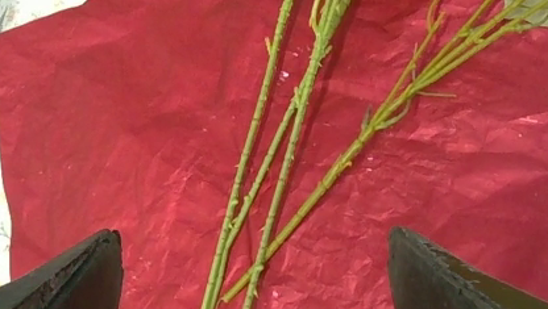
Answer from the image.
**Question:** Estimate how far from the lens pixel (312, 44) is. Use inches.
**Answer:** 17in

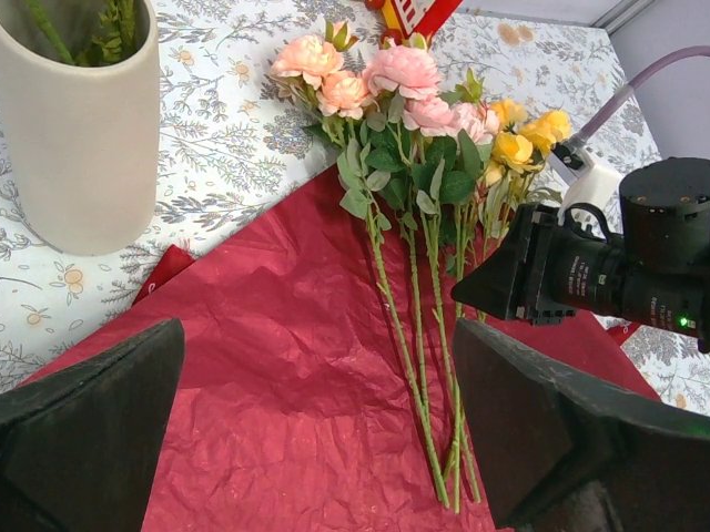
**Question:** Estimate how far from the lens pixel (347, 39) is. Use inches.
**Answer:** 20in

